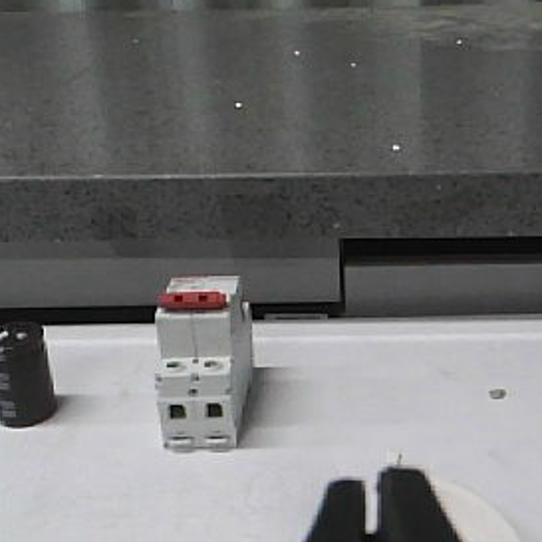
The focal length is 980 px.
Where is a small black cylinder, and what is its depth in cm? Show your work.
Position in the image: (16, 366)
Edge pixels: (8, 325), (31, 425)
Size in pixels = √((31 − 8)² + (425 − 325)²) = 103 px
Actual size ≈ 5.3 cm
Distance = focal length × actual size / size in pixels = 980 × 5.3 / 103 = 50.4 cm
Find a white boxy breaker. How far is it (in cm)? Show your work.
Position in the image: (203, 314)
Edge pixels: (203, 276), (203, 447)
Size in pixels = 447 − 276 = 171 px
Actual size ≈ 8.3 cm
Distance = focal length × actual size / size in pixels = 980 × 8.3 / 171 = 47.6 cm
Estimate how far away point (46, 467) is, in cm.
46.4
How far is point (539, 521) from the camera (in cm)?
41.9
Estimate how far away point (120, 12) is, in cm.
105.4
